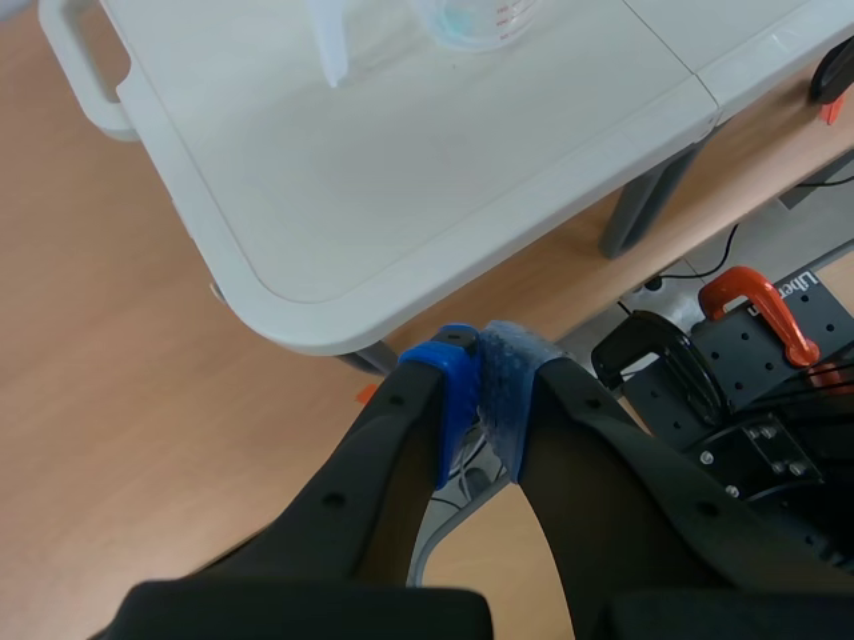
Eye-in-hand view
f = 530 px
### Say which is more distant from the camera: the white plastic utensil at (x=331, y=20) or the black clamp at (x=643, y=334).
The black clamp

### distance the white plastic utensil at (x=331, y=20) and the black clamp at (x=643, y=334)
34.1 cm

